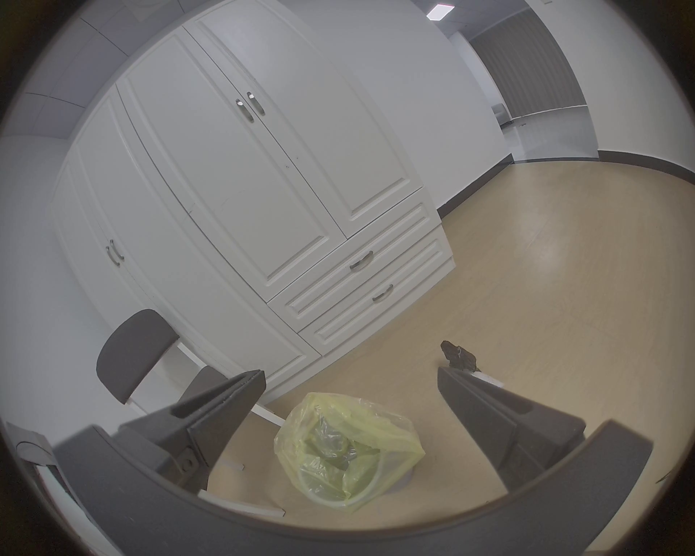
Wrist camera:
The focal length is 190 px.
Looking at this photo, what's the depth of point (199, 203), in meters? ~0.515 m
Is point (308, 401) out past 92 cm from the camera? no
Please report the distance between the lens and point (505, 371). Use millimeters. ~408 mm
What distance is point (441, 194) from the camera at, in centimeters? ~131.8 cm
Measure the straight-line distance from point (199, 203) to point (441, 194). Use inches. ~60.8 in
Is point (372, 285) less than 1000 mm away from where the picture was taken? yes
